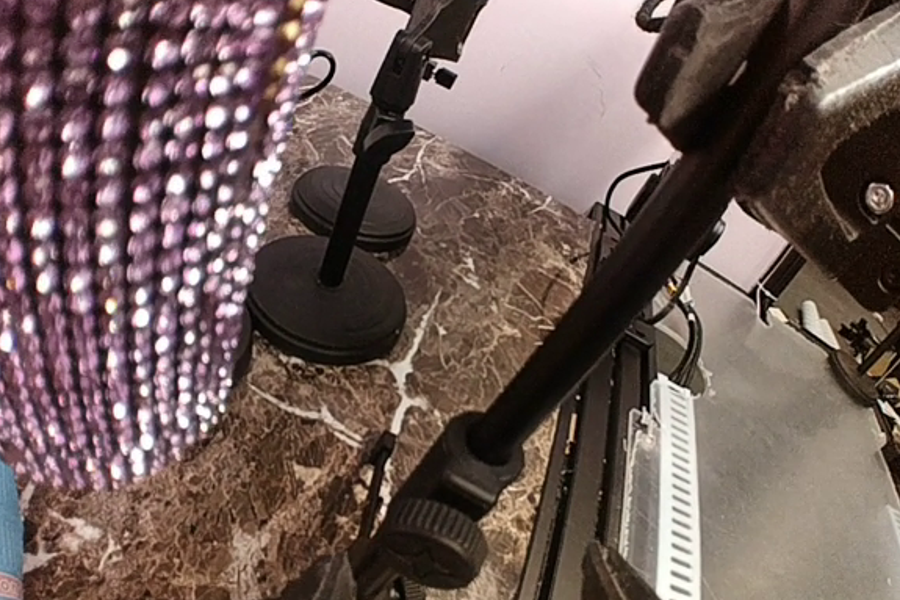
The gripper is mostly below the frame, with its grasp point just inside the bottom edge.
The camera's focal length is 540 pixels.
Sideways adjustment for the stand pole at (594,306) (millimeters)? Right 20 mm.
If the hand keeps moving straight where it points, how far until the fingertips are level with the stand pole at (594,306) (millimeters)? 16 mm.
